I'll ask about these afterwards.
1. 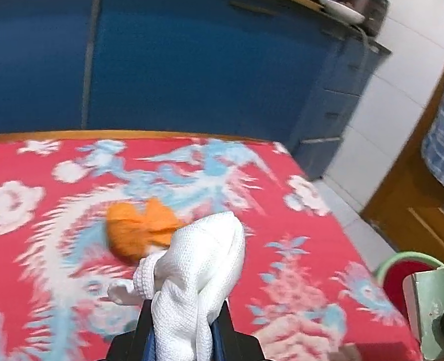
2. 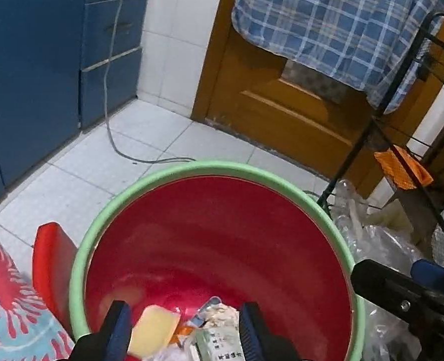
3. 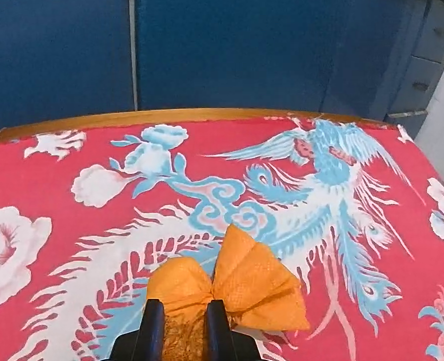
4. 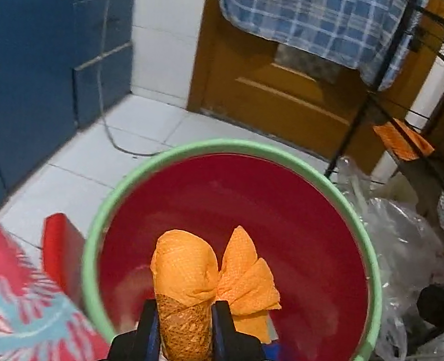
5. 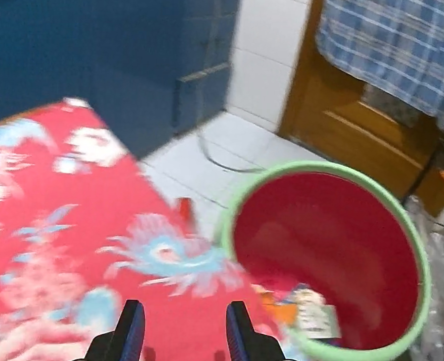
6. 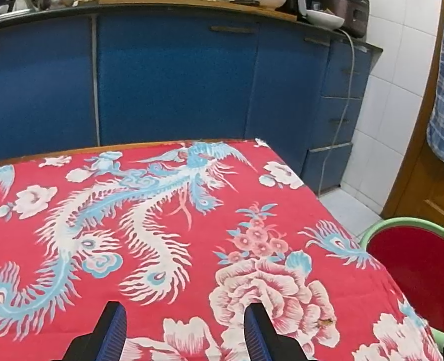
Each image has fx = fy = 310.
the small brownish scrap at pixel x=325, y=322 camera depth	23.0 centimeters
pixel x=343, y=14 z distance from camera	106.4 centimeters
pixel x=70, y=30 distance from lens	52.7 centimeters
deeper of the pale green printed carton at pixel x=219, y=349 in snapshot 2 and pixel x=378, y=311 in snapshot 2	pixel x=378, y=311 in snapshot 2
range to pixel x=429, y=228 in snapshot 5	60.5 centimeters
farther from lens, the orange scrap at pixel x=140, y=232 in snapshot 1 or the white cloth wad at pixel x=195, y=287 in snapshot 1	the orange scrap
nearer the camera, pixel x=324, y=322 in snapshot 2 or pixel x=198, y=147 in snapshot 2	pixel x=324, y=322 in snapshot 2
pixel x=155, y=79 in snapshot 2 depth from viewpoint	130.6 centimeters
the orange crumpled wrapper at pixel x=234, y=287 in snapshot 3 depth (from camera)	12.5 centimeters
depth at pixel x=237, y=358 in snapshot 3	7.8 centimeters
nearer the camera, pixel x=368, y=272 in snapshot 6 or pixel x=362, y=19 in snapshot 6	pixel x=368, y=272 in snapshot 6
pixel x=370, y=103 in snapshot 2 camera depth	97.2 centimeters
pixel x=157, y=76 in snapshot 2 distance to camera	129.9 centimeters
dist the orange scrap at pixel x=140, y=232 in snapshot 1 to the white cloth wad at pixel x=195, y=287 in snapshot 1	15.4 centimeters
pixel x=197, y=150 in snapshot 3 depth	22.4 centimeters
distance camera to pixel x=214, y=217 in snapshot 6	34.2 centimeters
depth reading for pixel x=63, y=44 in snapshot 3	35.6 centimeters
